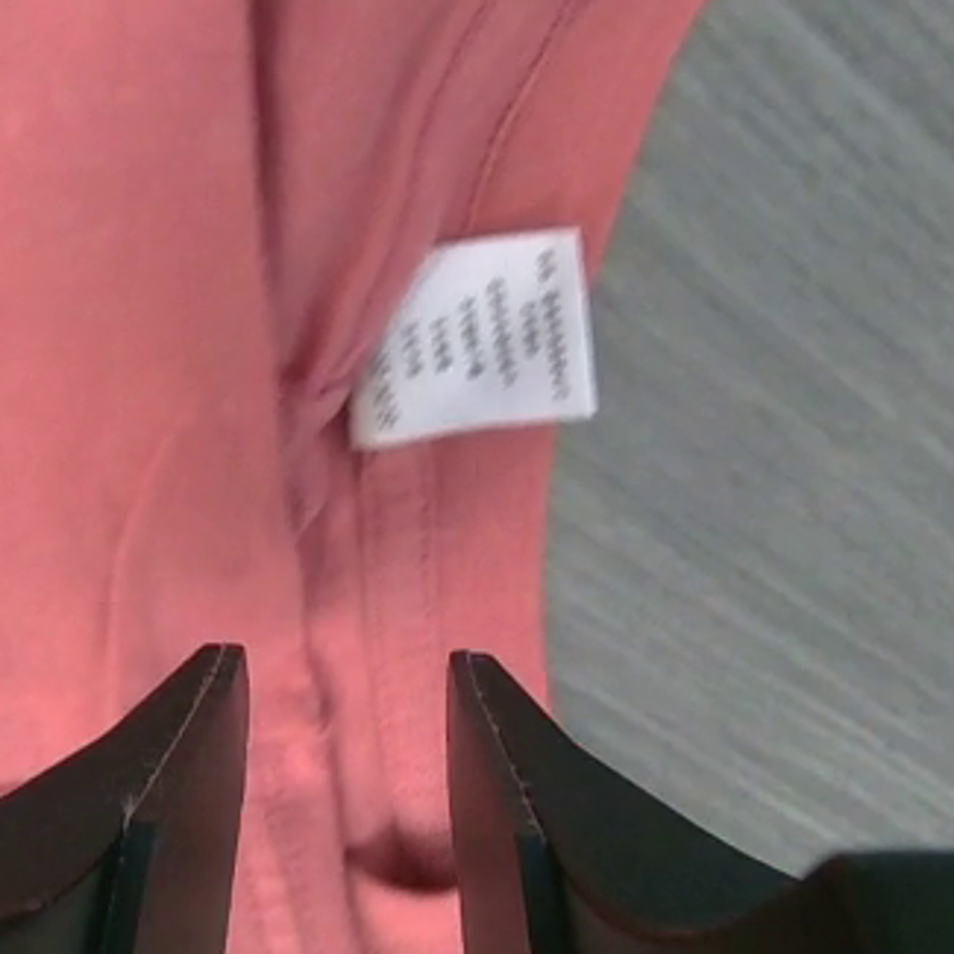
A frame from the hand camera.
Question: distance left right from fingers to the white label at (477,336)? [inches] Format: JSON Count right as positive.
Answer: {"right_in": 0.7}

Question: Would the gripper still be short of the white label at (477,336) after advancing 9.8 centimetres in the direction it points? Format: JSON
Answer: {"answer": false}

